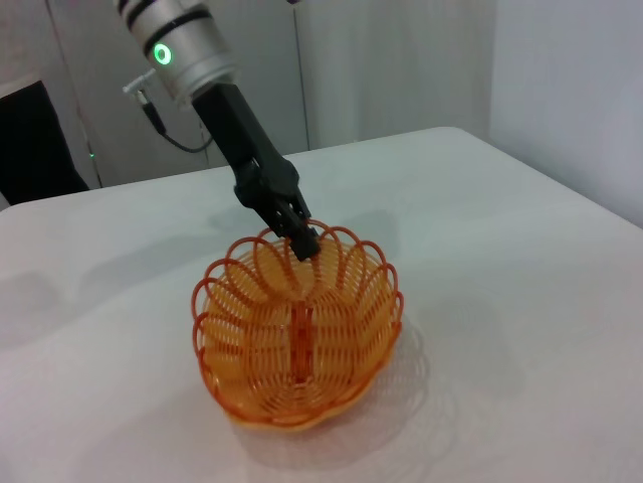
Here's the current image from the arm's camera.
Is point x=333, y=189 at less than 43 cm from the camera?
no

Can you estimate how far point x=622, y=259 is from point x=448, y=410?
~25.0 cm

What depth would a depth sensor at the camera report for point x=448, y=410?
~39.3 cm

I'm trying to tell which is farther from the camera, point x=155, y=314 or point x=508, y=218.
point x=508, y=218

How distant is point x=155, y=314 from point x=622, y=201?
~47.3 cm

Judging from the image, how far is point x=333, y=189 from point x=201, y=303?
~24.2 cm

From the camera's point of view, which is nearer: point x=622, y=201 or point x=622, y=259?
point x=622, y=259

